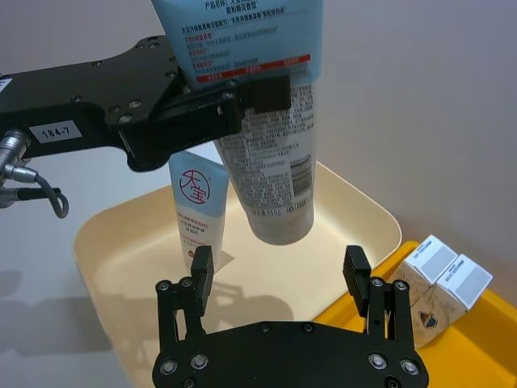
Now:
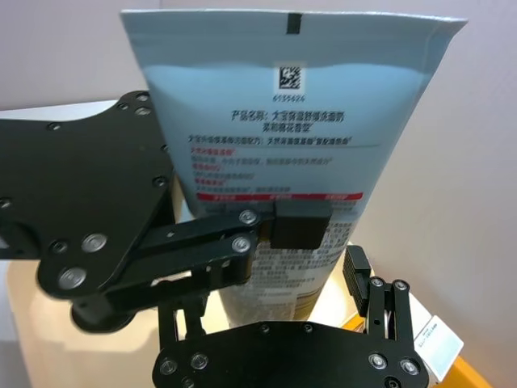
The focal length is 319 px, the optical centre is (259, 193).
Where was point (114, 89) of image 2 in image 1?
hidden
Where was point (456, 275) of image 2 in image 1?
[477, 212]
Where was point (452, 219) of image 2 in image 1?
[466, 158]
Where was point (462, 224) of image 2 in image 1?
[476, 161]
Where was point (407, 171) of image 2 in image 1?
[417, 120]
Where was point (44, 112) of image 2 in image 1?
hidden
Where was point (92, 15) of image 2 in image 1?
[116, 30]
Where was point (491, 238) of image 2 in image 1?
[506, 169]
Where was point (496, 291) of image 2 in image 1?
out of view
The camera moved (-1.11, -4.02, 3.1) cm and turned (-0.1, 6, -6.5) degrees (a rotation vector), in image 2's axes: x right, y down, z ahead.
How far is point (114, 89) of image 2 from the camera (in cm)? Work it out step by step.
Match in image 1: hidden, so can't triangulate
Depth ≈ 64.2 cm
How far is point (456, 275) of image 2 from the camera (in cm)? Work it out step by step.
Match in image 1: (477, 212)
Lens distortion: small
Corrected for the turn = (477, 212) rotated by (0.1, -6, 6.5) degrees = (428, 232)
Shift in y = 232 − 275 = -43 px
Pixels from centre = 232 − 193 = 39 px
Depth = (focal length × move down − pixels from centre × move ahead) ÷ shift = (319 × (-4.02) − 39 × 3.1) ÷ (-43) = (-1282.38 − 120.9) ÷ (-43) = -1403.28 ÷ (-43) = 32.6 cm
